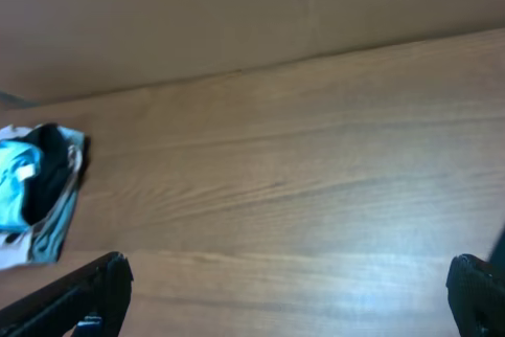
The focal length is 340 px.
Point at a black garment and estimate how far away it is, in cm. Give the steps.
Location: (46, 184)
Opposite edges: (40, 126), (48, 211)
Apparent span = sqrt((48 - 40)**2 + (211 - 126)**2) = 85 px
Physical span ~ 17.2 cm
Distance from the camera = focal length * physical span / apparent span = 340 * 17.2 / 85 = 68.8 cm
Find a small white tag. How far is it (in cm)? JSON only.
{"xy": [25, 173], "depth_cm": 63.2}
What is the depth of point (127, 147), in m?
0.75
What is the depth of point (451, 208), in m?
0.49
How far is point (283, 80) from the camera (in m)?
0.68
